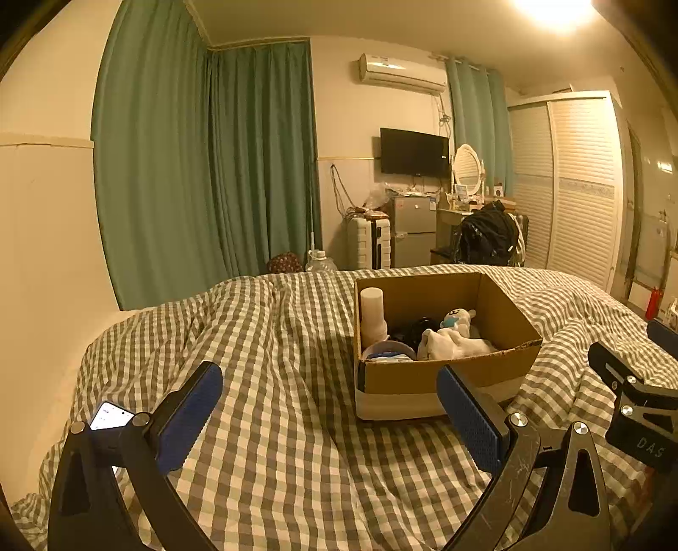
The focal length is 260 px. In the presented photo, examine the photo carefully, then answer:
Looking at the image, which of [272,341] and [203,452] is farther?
[272,341]

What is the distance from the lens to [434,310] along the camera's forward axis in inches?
15.79

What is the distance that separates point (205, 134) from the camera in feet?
5.732

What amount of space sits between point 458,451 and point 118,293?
38.40 inches

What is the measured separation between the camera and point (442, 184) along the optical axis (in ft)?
7.421

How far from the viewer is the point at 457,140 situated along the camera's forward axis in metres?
2.112

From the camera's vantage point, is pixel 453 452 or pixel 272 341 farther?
pixel 272 341

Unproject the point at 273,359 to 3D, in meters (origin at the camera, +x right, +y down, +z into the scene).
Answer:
(-0.077, 0.096, 0.347)

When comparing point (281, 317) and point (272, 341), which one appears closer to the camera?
point (272, 341)

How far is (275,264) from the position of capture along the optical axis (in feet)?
7.466

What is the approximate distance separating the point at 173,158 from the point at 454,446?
1642mm

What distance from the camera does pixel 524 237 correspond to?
2163mm

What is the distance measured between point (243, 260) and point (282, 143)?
114.0 cm

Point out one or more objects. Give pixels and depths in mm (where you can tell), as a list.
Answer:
- white suitcase (369, 244): 1954 mm
- white cylinder bottle (372, 312): 368 mm
- grey checked cover (276, 382): 284 mm
- open cardboard box (417, 378): 229 mm
- louvred wardrobe (581, 187)
- lit phone (111, 416)

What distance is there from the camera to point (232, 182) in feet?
6.696

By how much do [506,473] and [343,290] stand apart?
499mm

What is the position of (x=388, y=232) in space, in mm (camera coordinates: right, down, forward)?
(461, -444, 1943)

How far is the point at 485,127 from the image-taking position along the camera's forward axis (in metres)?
2.058
